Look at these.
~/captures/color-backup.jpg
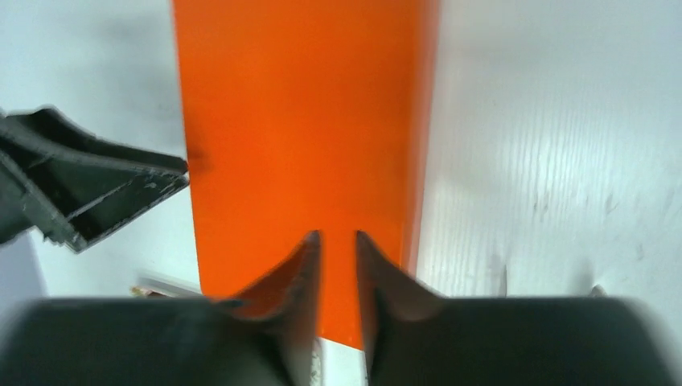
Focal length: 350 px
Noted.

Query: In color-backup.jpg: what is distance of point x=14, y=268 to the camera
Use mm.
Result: 625
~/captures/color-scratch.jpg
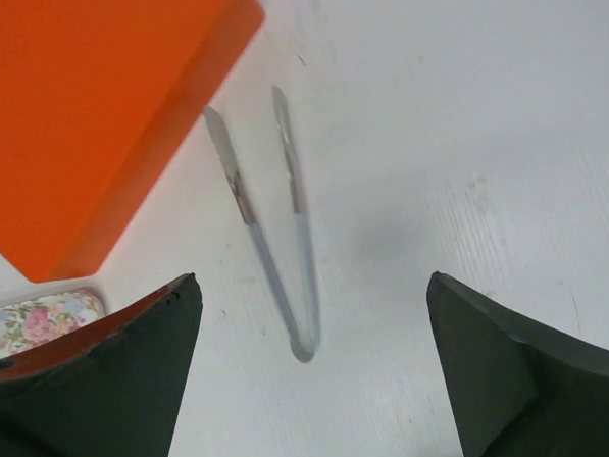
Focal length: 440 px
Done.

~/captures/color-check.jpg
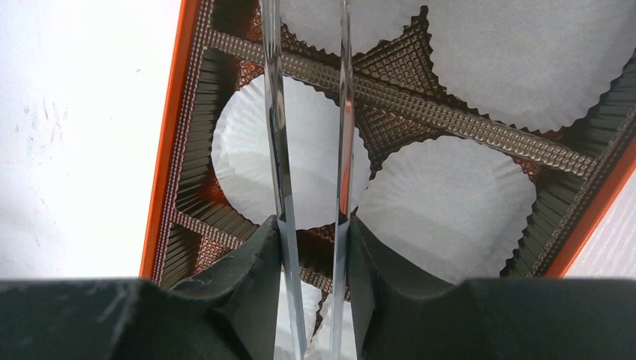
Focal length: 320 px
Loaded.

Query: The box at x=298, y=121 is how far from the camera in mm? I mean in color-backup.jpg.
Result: 247
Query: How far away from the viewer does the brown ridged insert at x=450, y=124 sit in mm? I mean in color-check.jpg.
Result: 144
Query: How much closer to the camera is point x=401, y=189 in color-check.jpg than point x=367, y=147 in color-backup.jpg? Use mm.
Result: 39
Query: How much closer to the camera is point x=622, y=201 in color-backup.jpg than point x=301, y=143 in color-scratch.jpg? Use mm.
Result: 167
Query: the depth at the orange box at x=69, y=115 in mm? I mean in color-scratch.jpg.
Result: 384
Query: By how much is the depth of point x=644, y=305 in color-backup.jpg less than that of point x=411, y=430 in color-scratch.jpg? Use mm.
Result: 129
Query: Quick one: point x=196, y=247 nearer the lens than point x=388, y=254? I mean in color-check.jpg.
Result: No.
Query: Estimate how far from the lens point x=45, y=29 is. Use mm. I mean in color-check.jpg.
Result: 238
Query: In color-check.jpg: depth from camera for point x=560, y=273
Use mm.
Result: 138
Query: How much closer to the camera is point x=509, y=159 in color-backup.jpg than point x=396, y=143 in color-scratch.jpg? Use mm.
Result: 126
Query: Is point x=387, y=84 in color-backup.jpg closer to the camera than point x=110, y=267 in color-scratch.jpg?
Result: Yes.
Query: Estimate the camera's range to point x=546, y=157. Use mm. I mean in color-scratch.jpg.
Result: 361
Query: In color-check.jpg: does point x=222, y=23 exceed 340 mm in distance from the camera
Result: No.
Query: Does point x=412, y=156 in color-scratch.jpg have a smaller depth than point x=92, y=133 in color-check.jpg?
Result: No.
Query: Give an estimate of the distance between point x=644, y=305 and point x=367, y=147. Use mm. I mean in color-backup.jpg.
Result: 235
